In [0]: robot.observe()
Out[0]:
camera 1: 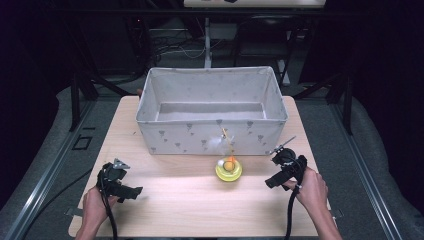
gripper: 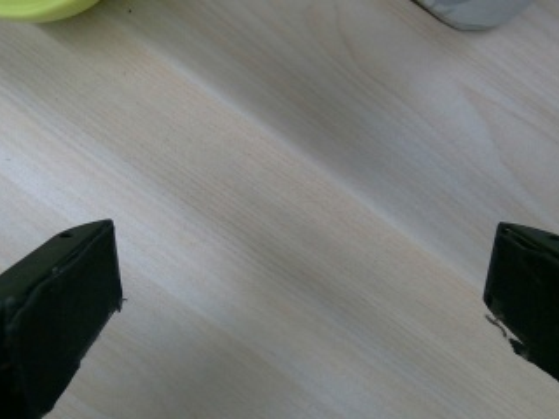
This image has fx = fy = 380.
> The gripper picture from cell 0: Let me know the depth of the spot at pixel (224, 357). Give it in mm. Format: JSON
{"estimate_mm": 172}
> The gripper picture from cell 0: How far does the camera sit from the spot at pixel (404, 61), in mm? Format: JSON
{"estimate_mm": 169}
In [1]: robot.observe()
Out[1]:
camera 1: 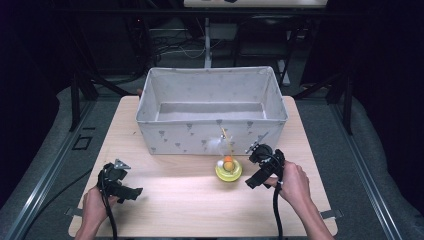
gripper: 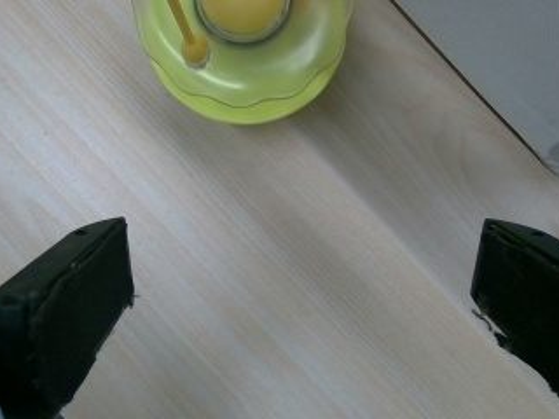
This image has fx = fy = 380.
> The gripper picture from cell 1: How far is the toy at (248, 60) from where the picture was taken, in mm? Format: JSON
{"estimate_mm": 143}
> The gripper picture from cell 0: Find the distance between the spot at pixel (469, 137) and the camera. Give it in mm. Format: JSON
{"estimate_mm": 172}
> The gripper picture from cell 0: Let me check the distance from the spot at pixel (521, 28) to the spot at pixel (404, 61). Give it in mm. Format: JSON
{"estimate_mm": 55}
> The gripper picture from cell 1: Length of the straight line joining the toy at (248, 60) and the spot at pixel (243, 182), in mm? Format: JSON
{"estimate_mm": 69}
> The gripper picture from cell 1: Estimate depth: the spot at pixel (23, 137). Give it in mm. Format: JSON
{"estimate_mm": 191}
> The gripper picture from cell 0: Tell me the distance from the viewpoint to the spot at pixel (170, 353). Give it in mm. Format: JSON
{"estimate_mm": 171}
